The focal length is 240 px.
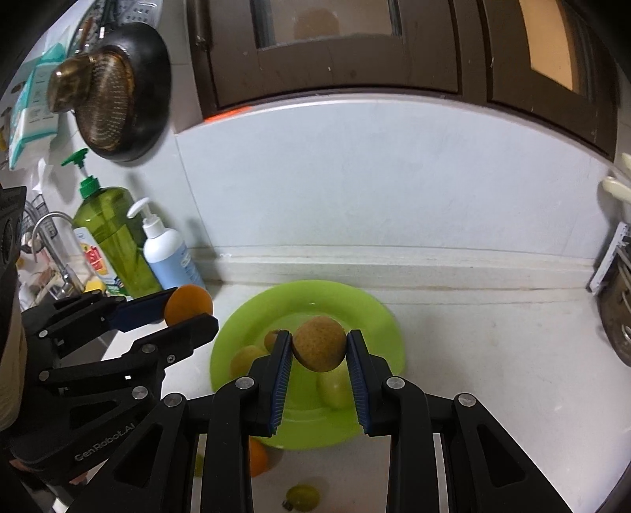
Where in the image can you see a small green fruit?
(301, 497)

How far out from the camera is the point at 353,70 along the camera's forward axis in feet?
0.736

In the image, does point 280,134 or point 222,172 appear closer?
point 280,134

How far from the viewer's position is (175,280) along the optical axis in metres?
0.289

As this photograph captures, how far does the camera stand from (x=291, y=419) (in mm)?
206

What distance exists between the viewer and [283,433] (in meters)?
0.190

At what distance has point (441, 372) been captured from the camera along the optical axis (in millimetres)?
232

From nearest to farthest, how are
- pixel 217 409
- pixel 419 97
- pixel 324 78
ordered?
pixel 217 409
pixel 419 97
pixel 324 78

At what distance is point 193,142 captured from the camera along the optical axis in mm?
249

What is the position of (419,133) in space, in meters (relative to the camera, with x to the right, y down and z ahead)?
(0.106, -0.145, 0.212)

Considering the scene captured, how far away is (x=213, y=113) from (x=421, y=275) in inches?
15.05

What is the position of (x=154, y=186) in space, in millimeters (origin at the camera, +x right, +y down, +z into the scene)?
(-255, -131, 297)

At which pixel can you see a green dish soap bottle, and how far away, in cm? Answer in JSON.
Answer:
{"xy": [110, 240], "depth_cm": 23.0}

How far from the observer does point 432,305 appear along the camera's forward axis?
30.6 cm

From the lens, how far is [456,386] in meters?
0.215

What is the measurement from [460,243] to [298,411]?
288 mm

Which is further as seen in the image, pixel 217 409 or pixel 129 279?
pixel 129 279

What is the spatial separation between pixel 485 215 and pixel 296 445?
1.104 ft

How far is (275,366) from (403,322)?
240mm

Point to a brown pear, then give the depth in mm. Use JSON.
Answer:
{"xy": [319, 347], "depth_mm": 106}
